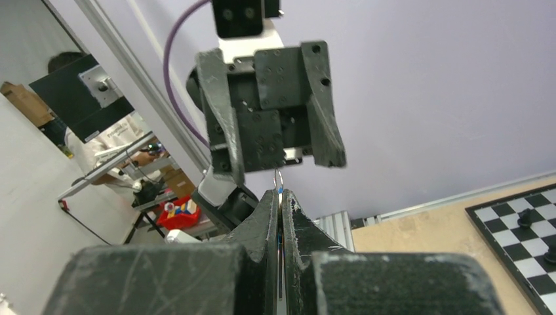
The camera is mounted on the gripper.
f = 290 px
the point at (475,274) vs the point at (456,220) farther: point at (456,220)
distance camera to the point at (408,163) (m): 0.77
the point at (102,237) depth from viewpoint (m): 2.54
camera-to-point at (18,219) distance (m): 2.02
